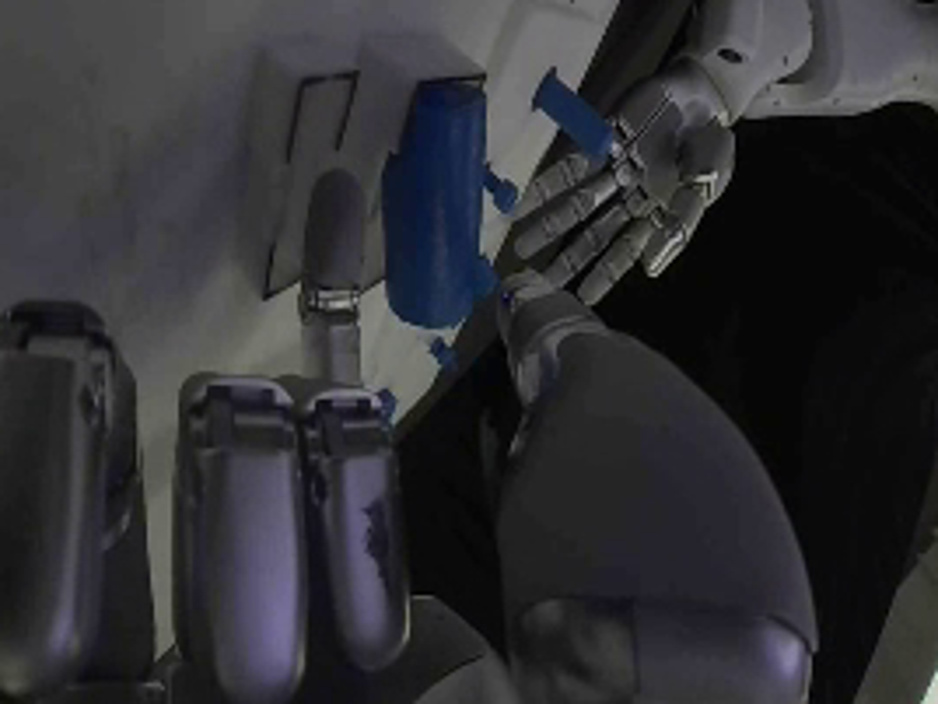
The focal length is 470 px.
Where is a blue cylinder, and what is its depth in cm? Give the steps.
Position in the image: (432, 190)
Endpoints: (381, 201), (479, 206)
Apparent span = √((479 - 381)² + (206 - 201)²) = 98 px
Real span ≈ 2.9 cm
Depth = focal length × real span / apparent span = 470 × 2.9 / 98 = 13.9 cm
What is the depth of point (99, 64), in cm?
6.7
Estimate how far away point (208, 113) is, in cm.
9.2
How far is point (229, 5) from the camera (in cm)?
8.1
